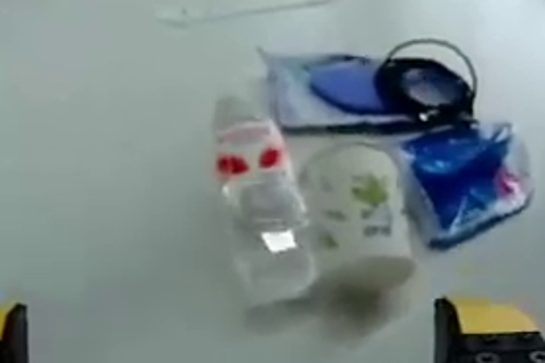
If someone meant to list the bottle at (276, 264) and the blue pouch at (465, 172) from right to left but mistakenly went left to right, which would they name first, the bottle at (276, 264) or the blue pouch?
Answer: the bottle
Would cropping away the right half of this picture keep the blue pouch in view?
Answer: no
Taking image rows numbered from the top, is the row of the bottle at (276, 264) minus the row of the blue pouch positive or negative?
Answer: positive
